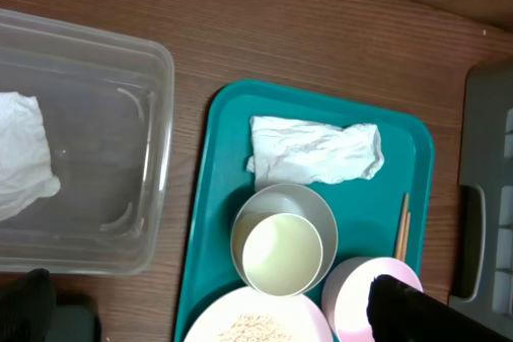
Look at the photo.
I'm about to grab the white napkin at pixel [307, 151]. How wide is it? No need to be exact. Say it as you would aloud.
Seven centimetres.
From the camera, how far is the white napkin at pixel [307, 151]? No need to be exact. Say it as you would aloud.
Thirty-nine centimetres.
